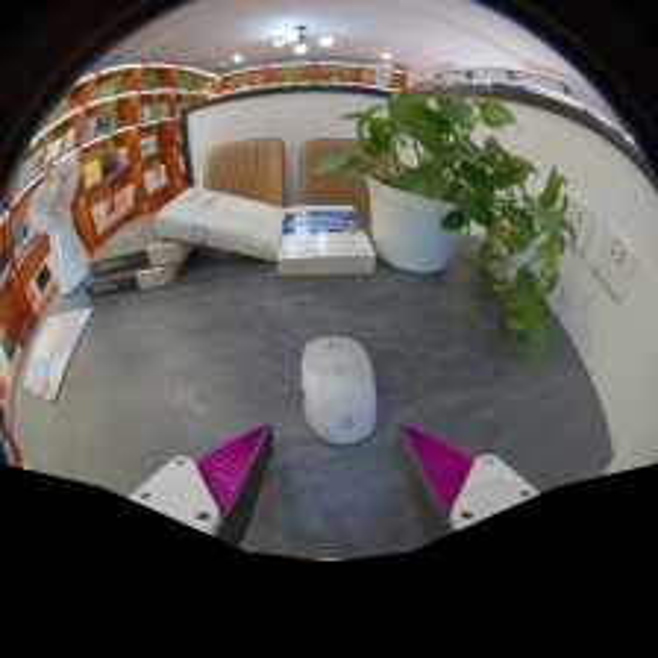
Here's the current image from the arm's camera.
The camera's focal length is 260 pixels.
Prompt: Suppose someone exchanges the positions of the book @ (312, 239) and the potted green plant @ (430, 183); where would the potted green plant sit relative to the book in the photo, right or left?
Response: left

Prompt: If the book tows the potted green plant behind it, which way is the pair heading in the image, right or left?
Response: left

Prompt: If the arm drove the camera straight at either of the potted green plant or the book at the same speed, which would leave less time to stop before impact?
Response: the potted green plant

